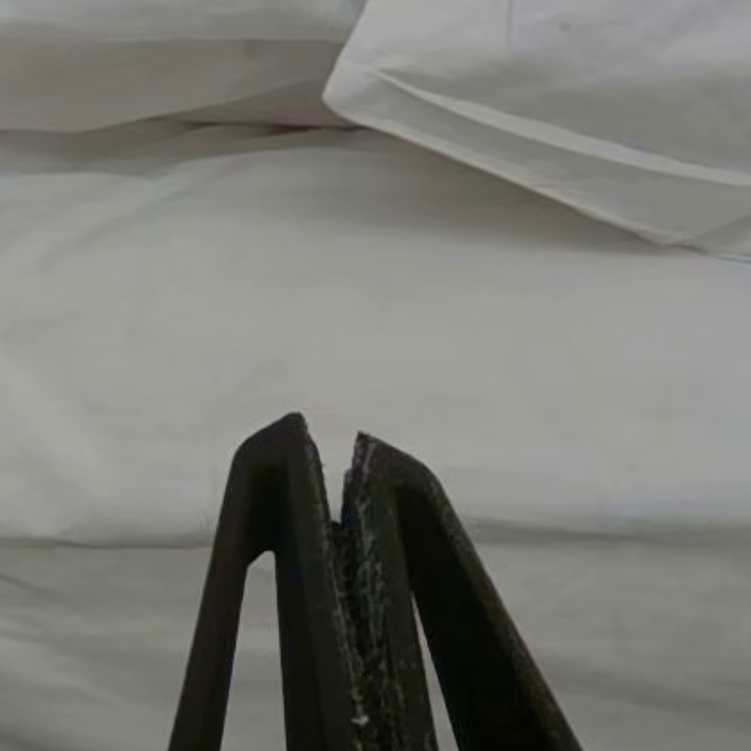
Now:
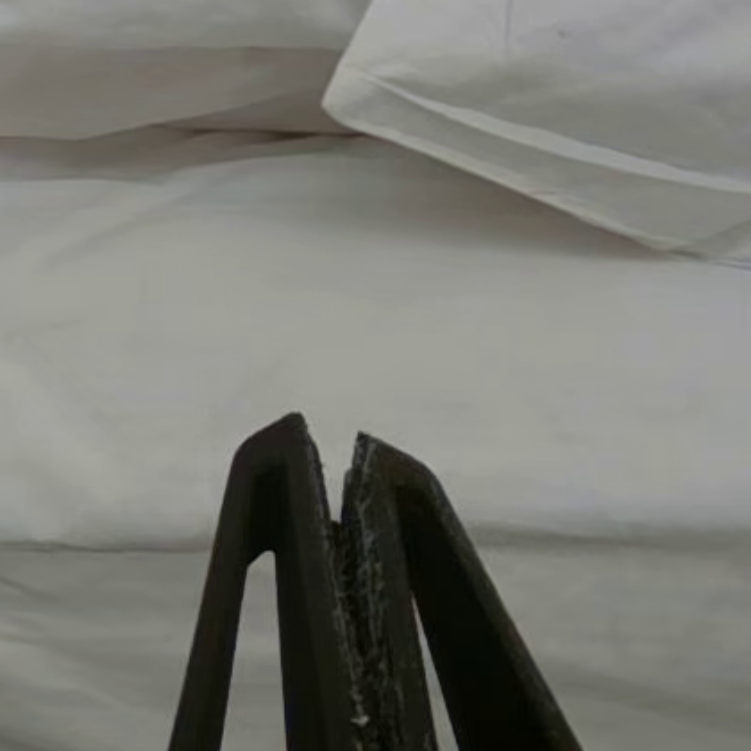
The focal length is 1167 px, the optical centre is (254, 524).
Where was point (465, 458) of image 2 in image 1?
[463, 454]
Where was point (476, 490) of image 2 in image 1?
[473, 486]
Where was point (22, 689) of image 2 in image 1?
[21, 685]
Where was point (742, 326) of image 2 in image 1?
[745, 320]
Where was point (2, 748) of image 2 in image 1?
[1, 744]
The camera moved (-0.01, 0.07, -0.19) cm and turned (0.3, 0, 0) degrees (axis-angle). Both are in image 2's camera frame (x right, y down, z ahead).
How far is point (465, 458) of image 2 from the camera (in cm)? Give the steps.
Same point in image 1: (463, 454)
Lens distortion: small
Without the rotation = (463, 454) rotated by (-0.3, 0, 0) degrees = (463, 460)
Shift in x = 463 - 465 = -2 px, too small to triangulate
Depth: about 37.0 cm
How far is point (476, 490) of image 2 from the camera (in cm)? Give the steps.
Same point in image 1: (473, 486)
Lens distortion: small
Without the rotation = (473, 486) rotated by (-0.3, 0, 0) degrees = (473, 492)
Shift in x = 473 - 476 = -3 px, too small to triangulate
Depth: about 36.8 cm
